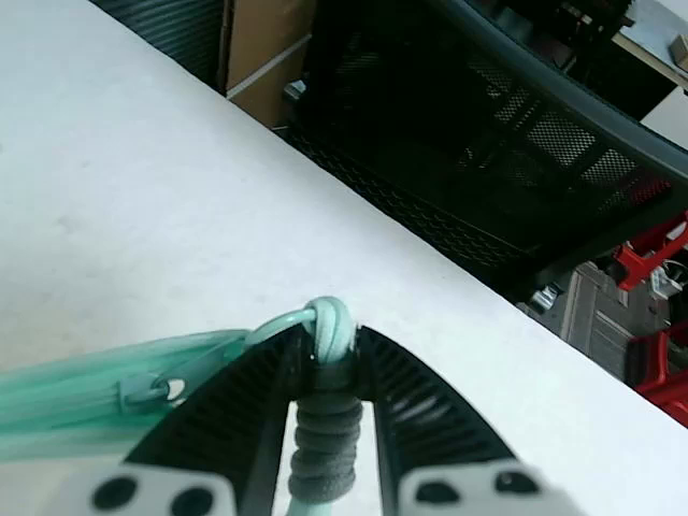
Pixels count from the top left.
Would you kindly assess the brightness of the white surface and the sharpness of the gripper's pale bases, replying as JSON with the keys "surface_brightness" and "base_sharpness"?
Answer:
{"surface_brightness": "bright", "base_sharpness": "blurry"}
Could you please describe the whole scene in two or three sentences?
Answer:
Two dark gripper fingers with pale bases reach in from the bottom of the view and hold a greenish cord with a grey coiled section, next to some translucent green material. Below them is a plain white surface. Beyond its edge are a black mesh item that looks like a chair back, a brown cardboard-like panel and some red parts.
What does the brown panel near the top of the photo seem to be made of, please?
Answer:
It seems to be made of cardboard.
Between the point at (223, 428) and the point at (53, 414), which is at greater depth?
Answer:
the point at (53, 414)
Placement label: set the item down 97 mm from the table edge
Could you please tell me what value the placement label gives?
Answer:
The placement label gives 97 mm.
How do the point located at (145, 390) and the point at (591, 220) compare, which is closer to the camera?
Answer:
the point located at (145, 390)
